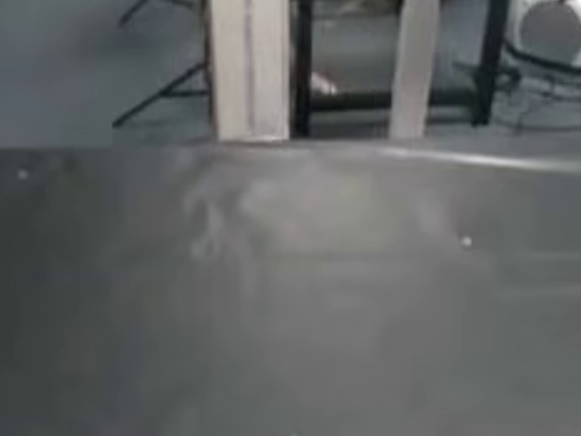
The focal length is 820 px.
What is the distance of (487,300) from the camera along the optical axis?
450mm

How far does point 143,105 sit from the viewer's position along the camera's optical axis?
2445 mm

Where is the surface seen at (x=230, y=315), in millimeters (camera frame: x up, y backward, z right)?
(-50, -429, -32)

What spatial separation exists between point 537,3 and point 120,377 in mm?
2564

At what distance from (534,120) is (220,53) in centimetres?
142.7

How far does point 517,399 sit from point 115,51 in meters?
2.844

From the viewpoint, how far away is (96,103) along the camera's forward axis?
261.8 cm

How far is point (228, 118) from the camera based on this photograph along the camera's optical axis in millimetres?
1338

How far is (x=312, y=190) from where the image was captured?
0.540 meters

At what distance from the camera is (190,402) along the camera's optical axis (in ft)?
1.225

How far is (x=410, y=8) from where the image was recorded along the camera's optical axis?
1.477 metres

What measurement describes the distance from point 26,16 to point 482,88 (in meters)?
1.969

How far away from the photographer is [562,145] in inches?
23.55

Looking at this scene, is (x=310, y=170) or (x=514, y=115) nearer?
(x=310, y=170)

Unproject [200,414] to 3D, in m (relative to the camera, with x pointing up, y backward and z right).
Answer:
(-0.089, -0.368, -0.041)

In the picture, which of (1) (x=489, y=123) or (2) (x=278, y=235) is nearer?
(2) (x=278, y=235)

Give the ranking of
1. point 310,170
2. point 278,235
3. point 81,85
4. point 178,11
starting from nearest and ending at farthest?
point 278,235, point 310,170, point 81,85, point 178,11

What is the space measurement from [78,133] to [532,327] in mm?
2163

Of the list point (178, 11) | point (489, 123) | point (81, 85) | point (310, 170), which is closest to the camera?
point (310, 170)

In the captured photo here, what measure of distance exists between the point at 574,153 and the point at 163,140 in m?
1.891

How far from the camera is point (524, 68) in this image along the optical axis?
2804 millimetres

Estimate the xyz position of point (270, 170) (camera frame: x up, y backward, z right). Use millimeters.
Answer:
(31, -562, -16)
